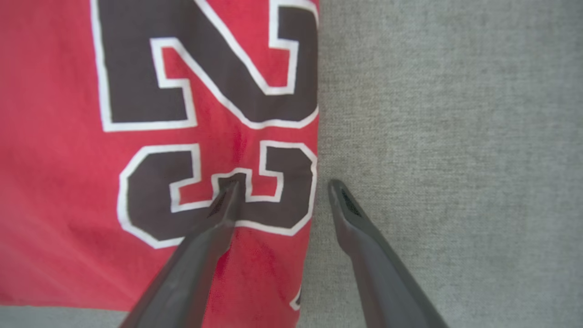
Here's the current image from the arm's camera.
depth of the spot at pixel (389, 144) 0.092 metres
Estimate how far from the lens the spot at pixel (519, 138) is. 0.085 metres
distance camera the spot at pixel (419, 69) 0.086 metres
What's the 3D distance the spot at pixel (517, 120) to the spot at pixel (389, 144)? 0.049 metres
In this picture, how far from the camera is the spot at pixel (517, 120)? 0.084 metres
